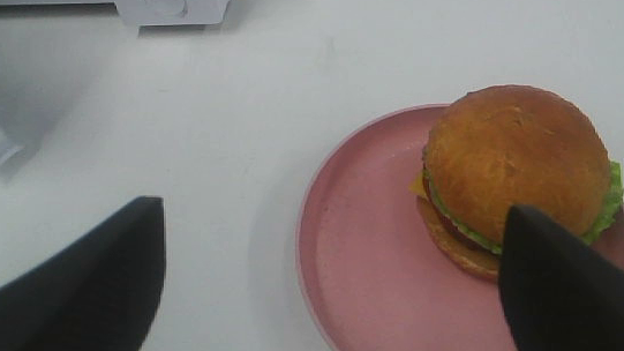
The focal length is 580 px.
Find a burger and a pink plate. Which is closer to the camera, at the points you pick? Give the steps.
Burger: pixel (515, 179), depth ≈ 29.5 cm
Pink plate: pixel (362, 263), depth ≈ 36.0 cm
Depths: 29.5 < 36.0
Answer: burger
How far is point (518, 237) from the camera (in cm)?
11.3
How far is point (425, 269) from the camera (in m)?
0.356
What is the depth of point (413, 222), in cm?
37.8
